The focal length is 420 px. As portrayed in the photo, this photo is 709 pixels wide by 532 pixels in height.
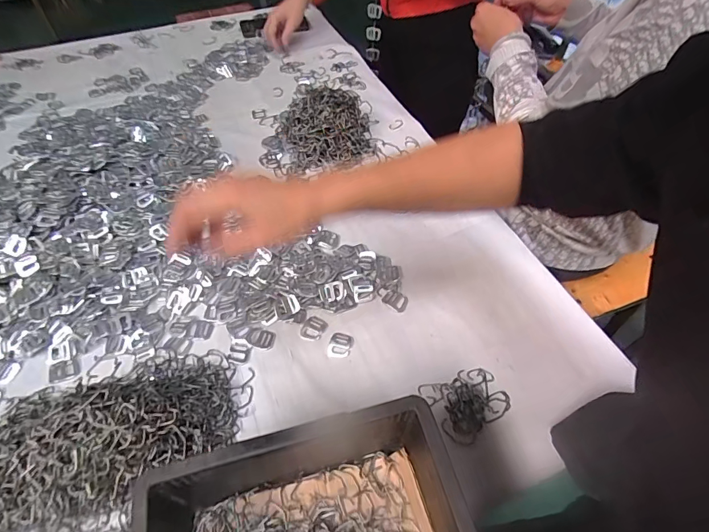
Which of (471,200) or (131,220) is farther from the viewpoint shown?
(131,220)

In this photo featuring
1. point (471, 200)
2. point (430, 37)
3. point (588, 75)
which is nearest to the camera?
point (471, 200)

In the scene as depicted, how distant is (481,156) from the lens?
1.191ft

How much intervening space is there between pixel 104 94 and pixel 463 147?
82.9cm

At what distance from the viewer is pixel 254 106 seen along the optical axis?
0.83 meters

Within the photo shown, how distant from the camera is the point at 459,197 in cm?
37.4

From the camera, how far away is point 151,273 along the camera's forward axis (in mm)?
577

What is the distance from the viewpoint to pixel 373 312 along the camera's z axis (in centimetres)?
56.0

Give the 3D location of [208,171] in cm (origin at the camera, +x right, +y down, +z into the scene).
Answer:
(-24.6, -15.9, 70.1)

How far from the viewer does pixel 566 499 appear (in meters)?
0.58

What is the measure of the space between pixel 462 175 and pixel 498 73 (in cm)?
35.2

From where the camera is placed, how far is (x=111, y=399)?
0.39m

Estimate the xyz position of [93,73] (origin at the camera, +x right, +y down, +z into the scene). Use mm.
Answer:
(-580, -429, 923)

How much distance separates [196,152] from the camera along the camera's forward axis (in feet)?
2.37

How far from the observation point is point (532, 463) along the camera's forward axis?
445 millimetres

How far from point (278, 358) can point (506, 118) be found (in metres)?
0.45

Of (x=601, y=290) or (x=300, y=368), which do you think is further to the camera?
(x=601, y=290)

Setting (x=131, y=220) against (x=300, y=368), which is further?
(x=131, y=220)

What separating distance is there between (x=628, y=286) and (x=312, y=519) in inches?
26.59

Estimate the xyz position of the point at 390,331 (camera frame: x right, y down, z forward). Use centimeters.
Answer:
(4.7, 8.4, 53.7)

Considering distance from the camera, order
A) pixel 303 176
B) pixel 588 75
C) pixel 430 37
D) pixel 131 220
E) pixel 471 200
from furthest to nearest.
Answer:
pixel 430 37 → pixel 303 176 → pixel 131 220 → pixel 588 75 → pixel 471 200

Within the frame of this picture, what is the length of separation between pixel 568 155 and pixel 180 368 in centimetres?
47.3

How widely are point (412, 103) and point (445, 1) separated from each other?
29.9cm
